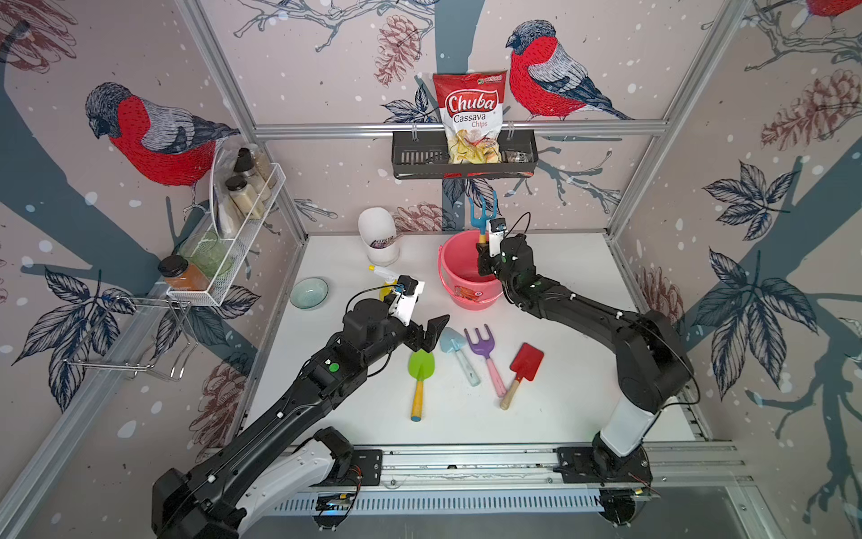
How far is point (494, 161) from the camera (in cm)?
89.3
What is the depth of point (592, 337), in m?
0.568
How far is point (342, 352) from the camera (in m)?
0.567
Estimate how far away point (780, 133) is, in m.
0.655
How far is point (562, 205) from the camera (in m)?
1.222
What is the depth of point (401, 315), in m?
0.637
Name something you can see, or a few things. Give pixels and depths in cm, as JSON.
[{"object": "red spade wooden handle", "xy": [526, 359], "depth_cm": 91.3}, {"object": "purple fork pink handle", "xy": [485, 346], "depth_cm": 93.3}, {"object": "white paper cup", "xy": [376, 223], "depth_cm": 108.1}, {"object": "red cassava chips bag", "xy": [472, 116], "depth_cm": 83.5}]
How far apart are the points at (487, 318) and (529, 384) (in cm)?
23.0
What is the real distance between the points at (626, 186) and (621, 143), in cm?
17.3
